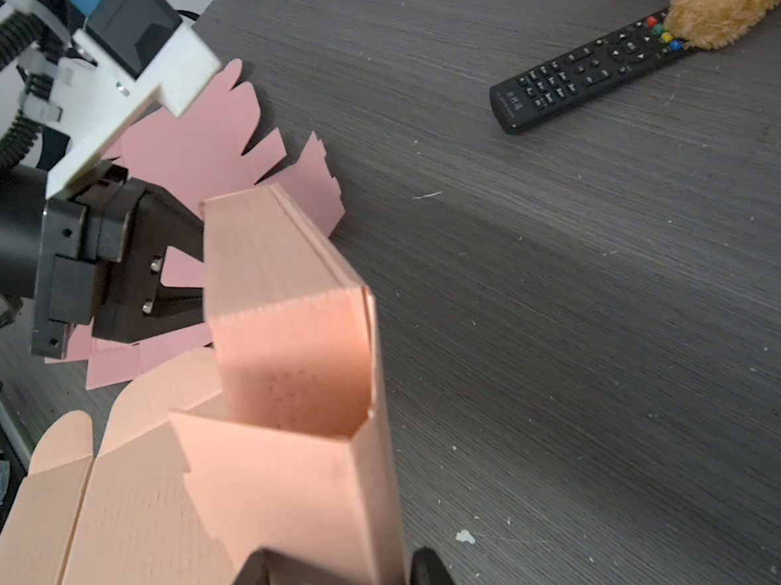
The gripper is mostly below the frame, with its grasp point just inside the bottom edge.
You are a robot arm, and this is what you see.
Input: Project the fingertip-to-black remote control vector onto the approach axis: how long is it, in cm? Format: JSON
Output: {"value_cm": 32.1}
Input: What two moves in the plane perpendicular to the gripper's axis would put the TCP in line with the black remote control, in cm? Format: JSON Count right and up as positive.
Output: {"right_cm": 19.1, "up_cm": 9.1}
